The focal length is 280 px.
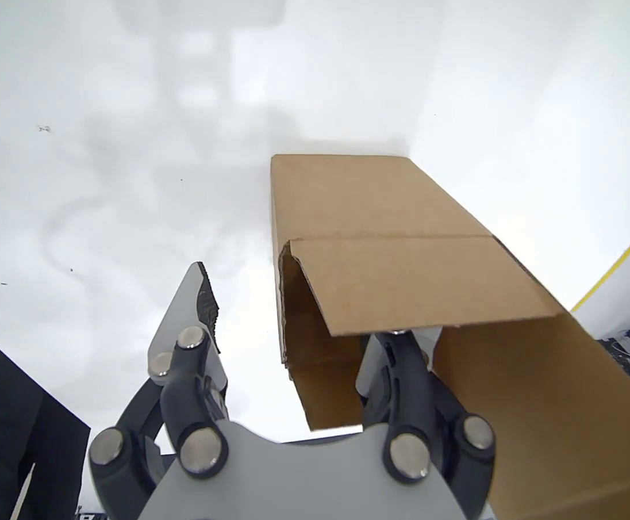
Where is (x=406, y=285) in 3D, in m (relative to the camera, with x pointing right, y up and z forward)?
(0.026, -0.008, 0.083)

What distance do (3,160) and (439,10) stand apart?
0.752ft

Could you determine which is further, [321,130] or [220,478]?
[321,130]

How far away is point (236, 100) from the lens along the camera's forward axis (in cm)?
13.5

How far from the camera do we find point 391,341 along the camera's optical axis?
8.8 centimetres

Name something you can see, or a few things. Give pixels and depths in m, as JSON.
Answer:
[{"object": "brown cardboard carton", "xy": [391, 224], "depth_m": 0.105}]

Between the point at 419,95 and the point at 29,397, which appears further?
the point at 29,397

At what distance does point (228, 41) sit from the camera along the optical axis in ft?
0.390

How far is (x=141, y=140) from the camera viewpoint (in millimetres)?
138

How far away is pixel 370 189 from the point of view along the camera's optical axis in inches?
4.94

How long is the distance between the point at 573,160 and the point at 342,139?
0.557 ft

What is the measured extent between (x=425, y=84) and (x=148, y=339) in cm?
28.2

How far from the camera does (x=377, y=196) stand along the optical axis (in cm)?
12.1

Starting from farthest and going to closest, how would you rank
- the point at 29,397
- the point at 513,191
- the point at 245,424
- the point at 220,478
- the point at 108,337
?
1. the point at 29,397
2. the point at 245,424
3. the point at 108,337
4. the point at 513,191
5. the point at 220,478

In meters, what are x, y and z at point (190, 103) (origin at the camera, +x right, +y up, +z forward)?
(-0.062, 0.076, 0.132)

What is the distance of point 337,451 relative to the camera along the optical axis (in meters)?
0.060

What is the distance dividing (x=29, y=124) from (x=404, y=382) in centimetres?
19.8

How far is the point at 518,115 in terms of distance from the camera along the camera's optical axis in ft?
0.526
